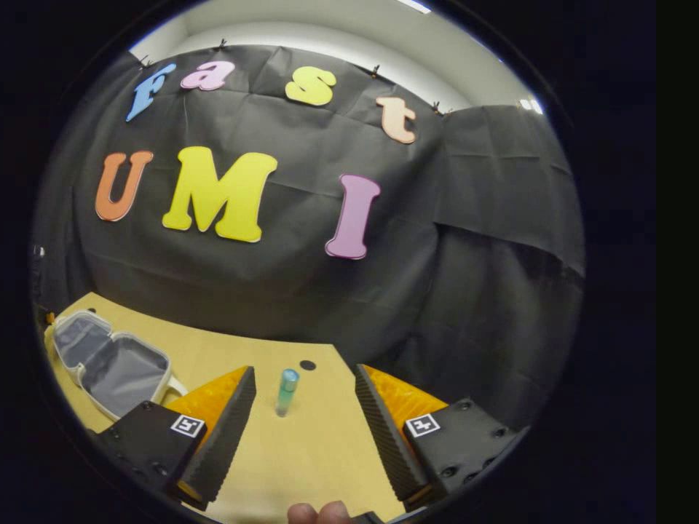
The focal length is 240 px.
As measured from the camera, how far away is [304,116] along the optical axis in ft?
2.292

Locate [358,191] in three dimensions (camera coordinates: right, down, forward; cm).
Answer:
(4.0, -28.1, 81.8)

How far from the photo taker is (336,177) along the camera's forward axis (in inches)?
30.94

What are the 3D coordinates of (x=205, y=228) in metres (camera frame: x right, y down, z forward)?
(-0.443, -0.131, 0.651)

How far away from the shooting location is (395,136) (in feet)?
2.810

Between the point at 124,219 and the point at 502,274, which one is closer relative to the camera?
the point at 124,219

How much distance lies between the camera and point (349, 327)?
92.2cm

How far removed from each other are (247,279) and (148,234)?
38.5cm

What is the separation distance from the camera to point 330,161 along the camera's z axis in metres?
0.773

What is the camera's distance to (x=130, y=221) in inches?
20.37

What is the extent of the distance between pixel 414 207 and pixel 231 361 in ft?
3.099

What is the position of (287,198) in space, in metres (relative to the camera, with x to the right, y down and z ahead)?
(-0.192, -0.238, 0.735)

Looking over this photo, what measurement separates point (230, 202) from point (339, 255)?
0.414 meters

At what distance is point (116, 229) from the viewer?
484 mm

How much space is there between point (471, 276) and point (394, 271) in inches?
12.91

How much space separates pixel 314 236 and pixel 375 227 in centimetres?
23.9

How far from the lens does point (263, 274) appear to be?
2.412ft

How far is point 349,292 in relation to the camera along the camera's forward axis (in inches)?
35.04

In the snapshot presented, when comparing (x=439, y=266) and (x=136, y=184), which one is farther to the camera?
(x=439, y=266)

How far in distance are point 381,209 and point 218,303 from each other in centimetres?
69.5

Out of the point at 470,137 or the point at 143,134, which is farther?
the point at 470,137
